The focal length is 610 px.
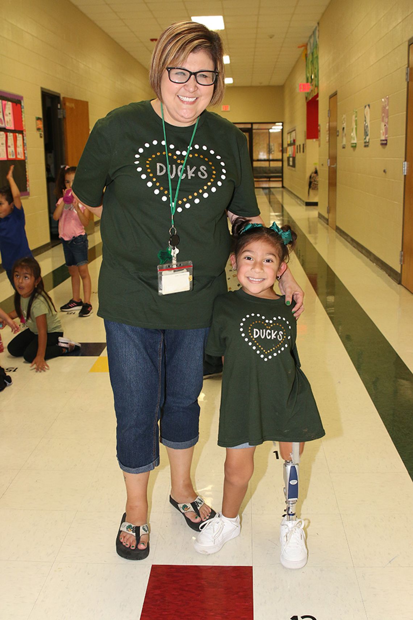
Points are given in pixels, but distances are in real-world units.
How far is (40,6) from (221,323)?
301 inches

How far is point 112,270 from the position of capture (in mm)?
1612

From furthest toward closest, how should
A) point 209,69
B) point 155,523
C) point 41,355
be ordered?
point 41,355, point 155,523, point 209,69

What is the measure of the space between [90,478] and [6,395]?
1.00 m

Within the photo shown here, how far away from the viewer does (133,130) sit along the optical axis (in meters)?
1.52

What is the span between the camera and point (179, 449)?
188 centimetres

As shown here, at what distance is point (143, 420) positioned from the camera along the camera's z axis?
172 cm

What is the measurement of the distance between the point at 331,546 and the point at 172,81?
4.52 feet

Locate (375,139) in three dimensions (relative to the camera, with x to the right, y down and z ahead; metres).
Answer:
(1.84, -1.86, 6.64)

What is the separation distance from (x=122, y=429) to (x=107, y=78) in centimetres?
1136

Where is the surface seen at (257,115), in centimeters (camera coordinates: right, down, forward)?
(173, -663, 2081)

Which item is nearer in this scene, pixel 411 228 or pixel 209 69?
pixel 209 69

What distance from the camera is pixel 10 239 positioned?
4203 mm

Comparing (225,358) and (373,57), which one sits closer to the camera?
(225,358)

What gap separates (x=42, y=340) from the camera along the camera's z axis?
3447 mm

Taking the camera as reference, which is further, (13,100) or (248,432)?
(13,100)

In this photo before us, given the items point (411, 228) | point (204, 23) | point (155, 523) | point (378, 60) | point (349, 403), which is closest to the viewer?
point (155, 523)

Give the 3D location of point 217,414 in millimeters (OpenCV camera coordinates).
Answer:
(50, 478, 2779)

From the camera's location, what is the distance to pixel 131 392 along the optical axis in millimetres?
1682

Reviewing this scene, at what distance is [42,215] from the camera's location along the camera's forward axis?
27.0 feet

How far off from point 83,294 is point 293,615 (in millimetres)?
3519

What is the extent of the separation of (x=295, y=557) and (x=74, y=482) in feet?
2.85

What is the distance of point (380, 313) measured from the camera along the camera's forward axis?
451 centimetres
